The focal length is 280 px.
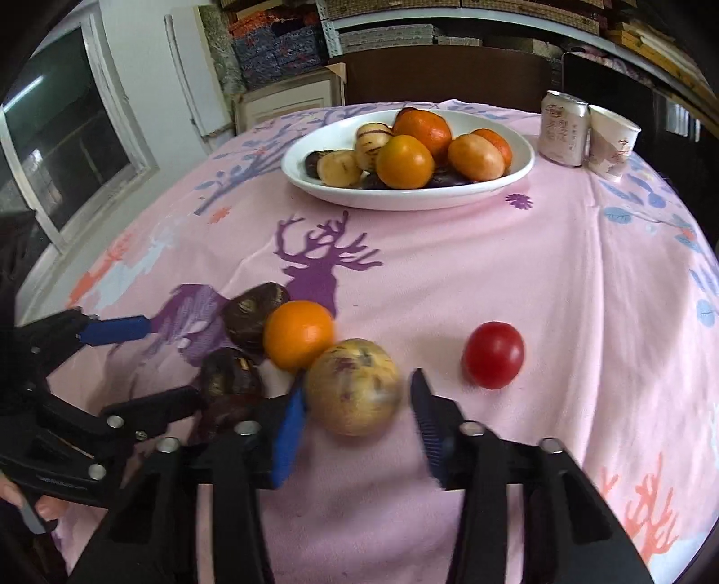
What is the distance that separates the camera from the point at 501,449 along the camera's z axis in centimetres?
6.5

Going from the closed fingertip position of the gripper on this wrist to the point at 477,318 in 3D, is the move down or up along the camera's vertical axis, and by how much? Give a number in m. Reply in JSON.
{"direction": "up", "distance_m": 0.030}

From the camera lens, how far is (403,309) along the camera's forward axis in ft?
0.508

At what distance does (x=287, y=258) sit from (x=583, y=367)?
204 millimetres

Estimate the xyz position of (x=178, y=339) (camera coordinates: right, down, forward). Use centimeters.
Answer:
(-13.7, 2.5, 17.5)

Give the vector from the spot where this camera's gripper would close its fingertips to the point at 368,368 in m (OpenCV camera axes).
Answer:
(0.002, -0.013, -0.025)

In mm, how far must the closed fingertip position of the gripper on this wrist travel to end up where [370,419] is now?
31

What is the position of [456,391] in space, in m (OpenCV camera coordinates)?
(0.045, 0.040, 0.121)

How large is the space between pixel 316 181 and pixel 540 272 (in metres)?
0.210

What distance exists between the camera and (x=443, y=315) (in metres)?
0.148

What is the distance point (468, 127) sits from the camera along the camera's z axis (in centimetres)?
27.7

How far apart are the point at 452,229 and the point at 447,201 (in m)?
0.022

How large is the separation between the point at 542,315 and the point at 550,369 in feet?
0.114

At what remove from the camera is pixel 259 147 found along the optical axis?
1.367 feet

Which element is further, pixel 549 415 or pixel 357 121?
pixel 357 121

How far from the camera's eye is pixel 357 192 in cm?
17.5

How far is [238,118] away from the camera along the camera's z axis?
3.669 ft

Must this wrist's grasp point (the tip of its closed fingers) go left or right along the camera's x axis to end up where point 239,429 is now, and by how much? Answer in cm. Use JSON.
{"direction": "left", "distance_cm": 3.9}

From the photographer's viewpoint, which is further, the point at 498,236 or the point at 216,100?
the point at 216,100

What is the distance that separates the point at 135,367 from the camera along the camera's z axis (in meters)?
0.165

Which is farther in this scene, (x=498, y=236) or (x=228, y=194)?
(x=228, y=194)

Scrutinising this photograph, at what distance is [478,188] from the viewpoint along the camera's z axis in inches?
6.37

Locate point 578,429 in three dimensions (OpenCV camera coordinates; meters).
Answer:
(0.101, 0.058, 0.090)

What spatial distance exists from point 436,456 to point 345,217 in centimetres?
18.6

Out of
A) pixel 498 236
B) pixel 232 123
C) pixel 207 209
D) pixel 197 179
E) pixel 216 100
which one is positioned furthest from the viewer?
pixel 232 123

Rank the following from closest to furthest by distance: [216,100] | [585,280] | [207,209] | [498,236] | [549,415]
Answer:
[549,415]
[585,280]
[498,236]
[207,209]
[216,100]

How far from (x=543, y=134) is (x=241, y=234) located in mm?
364
